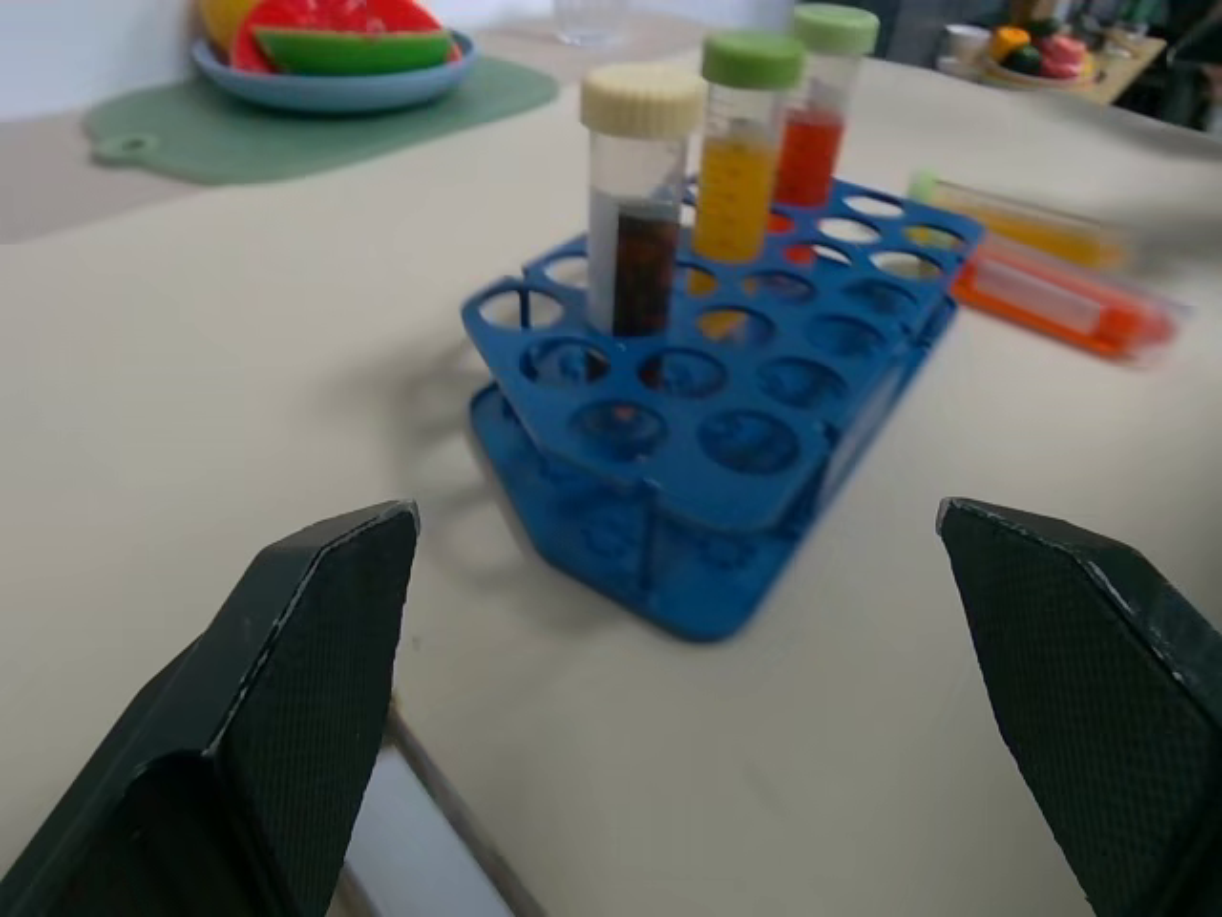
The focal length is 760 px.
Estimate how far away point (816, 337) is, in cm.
25.6
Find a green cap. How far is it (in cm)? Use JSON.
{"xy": [745, 58], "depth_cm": 24.4}
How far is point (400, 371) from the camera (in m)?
0.299
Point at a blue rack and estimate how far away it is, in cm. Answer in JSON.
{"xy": [669, 463], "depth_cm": 19.6}
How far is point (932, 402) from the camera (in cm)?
30.2
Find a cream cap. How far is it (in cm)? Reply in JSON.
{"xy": [631, 100], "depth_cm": 19.9}
